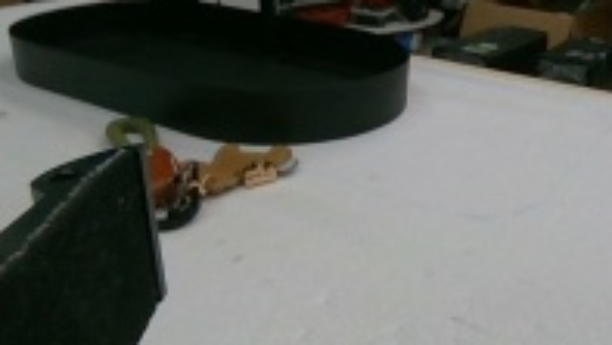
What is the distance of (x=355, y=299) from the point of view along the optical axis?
0.227 meters

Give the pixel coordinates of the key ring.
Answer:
(215, 172)

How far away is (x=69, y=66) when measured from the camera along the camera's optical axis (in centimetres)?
42.3

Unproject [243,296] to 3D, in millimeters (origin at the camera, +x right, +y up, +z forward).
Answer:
(-20, -41, 232)

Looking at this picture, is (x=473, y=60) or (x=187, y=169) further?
(x=473, y=60)

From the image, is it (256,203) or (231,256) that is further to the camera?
(256,203)

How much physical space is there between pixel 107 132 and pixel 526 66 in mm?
1651

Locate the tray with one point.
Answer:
(209, 76)

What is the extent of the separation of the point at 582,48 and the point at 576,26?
664 mm

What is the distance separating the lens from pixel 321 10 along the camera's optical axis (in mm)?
2988

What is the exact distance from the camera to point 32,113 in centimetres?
40.9

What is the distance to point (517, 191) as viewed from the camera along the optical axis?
0.975 ft

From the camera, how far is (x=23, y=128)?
1.266 feet

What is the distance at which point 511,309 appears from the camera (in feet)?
0.711

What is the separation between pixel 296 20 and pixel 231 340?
32.7cm

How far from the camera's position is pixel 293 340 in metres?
0.210

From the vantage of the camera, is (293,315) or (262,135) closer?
(293,315)

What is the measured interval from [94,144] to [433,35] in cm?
298.8

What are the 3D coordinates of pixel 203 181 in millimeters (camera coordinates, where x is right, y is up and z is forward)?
(-43, -4, 305)
